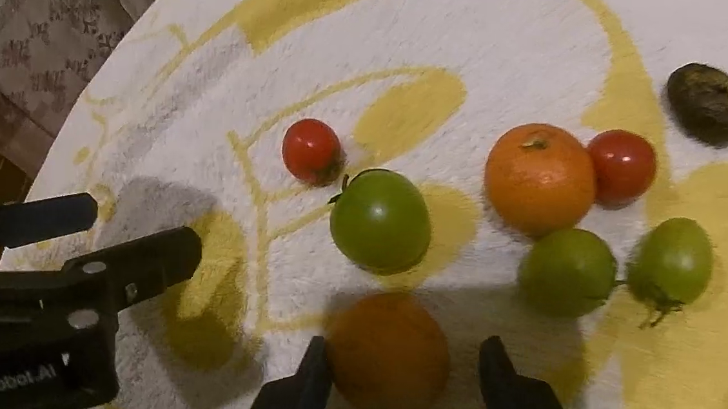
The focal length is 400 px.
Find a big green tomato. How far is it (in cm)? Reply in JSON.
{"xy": [380, 221], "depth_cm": 12.7}
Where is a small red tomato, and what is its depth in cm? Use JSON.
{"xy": [311, 149], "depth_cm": 15.3}
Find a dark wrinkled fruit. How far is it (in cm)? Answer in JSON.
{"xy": [707, 102], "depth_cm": 11.9}
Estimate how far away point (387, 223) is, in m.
0.127
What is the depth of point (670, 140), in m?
0.136
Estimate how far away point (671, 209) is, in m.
0.128
